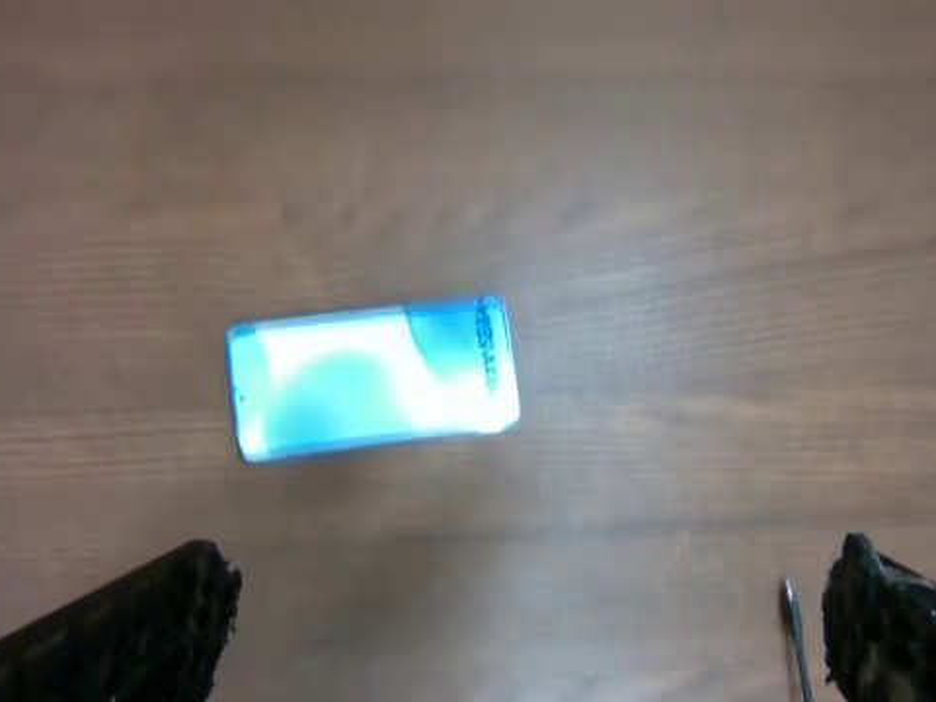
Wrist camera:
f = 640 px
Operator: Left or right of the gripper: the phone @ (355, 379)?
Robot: Left
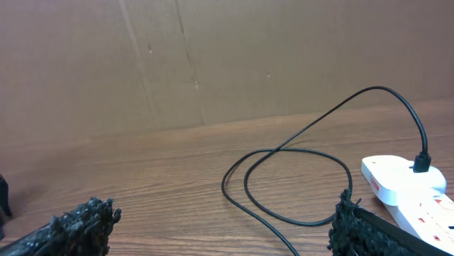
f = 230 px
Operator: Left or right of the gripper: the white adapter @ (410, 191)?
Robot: Right
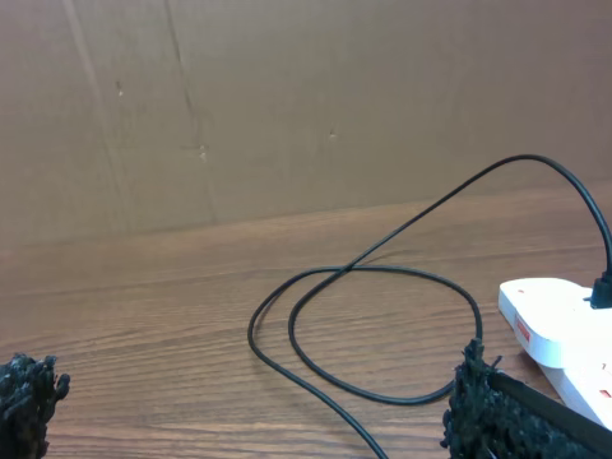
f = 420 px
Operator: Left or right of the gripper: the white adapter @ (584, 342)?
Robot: Right
